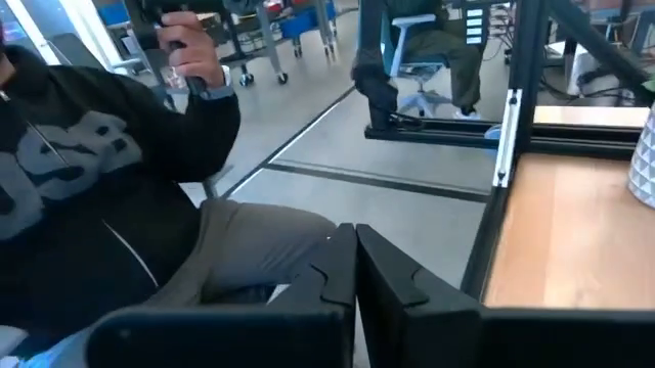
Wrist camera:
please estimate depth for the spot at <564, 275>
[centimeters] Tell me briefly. Relative to the camera, the spot at <564, 275> sits at a depth of 34.8 centimeters.
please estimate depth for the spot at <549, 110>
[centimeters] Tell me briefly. Relative to the camera, the spot at <549, 110> sits at a depth of 62.5 centimeters.
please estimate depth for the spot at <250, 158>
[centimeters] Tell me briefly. Relative to the camera, the spot at <250, 158> sits at a depth of 262.7 centimeters.
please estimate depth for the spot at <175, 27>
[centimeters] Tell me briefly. Relative to the camera, the spot at <175, 27> sits at a depth of 52.1 centimeters.
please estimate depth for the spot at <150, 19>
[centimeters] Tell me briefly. Relative to the camera, the spot at <150, 19> sits at a depth of 51.1 centimeters.
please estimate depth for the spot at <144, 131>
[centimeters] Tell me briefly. Relative to the camera, the spot at <144, 131> sits at a depth of 76.7 centimeters.
